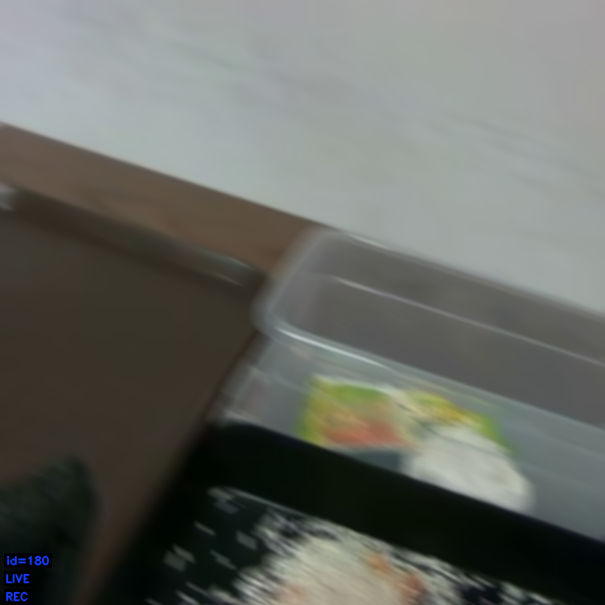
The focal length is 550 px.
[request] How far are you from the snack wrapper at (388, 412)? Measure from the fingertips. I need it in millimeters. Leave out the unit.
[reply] 195
